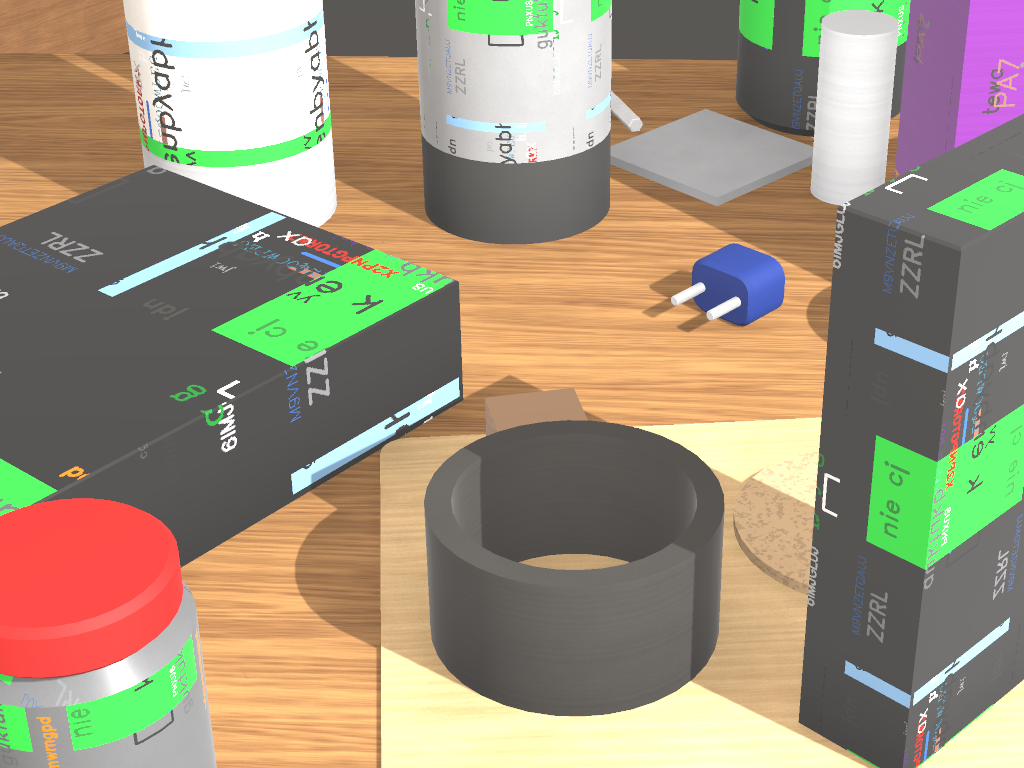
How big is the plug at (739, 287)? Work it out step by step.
Actual size ≈ 3.9 cm
Edges: (693, 268), (780, 305)
Size in the image = √((780 − 693)² + (305 − 268)²) = 95 px
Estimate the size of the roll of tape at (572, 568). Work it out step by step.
Actual size ≈ 9.0 cm
Edges: (427, 568), (721, 568)
Size in the image = 721 − 427 = 294 px
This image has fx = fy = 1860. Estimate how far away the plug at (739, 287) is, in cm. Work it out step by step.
Distance from the camera = focal length × actual size ÷ size in the image = 1860 × 3.9 ÷ 95 = 76.4 cm
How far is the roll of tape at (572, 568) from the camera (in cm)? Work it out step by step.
Distance from the camera = focal length × actual size ÷ size in the image = 1860 × 9.0 ÷ 294 = 56.9 cm
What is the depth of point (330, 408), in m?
0.67
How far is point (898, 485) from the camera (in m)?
0.49
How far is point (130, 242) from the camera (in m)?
0.73
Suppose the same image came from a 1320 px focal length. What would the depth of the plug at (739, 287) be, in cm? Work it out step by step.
Distance from the camera = focal length × actual size ÷ size in the image = 1320 × 3.9 ÷ 95 = 54.2 cm
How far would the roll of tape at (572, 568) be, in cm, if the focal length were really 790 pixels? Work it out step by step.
Distance from the camera = focal length × actual size ÷ size in the image = 790 × 9.0 ÷ 294 = 24.2 cm
